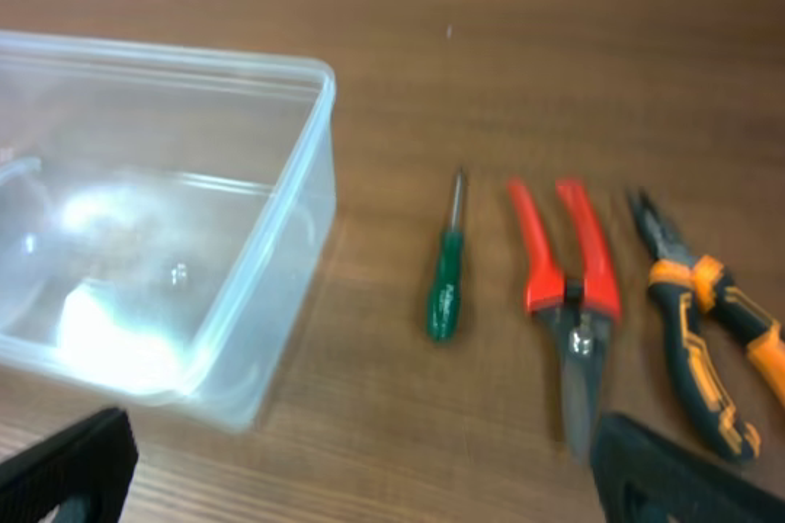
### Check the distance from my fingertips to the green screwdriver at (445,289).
Approx. 17.5 cm

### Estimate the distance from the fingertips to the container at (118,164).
Approx. 34.2 cm

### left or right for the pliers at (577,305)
Right

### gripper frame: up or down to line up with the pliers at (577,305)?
Down

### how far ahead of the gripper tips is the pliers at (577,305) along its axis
Approx. 15.0 cm

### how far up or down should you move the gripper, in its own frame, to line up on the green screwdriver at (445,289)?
Down by 5.4 cm

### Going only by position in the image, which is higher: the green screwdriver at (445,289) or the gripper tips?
The green screwdriver at (445,289)

